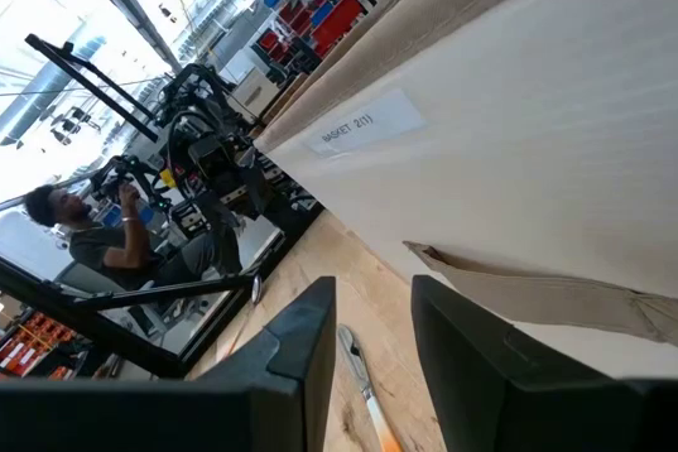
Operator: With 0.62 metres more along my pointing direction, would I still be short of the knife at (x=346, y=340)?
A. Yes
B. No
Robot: B
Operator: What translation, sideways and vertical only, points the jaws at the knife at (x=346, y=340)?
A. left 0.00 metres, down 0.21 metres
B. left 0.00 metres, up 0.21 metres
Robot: A
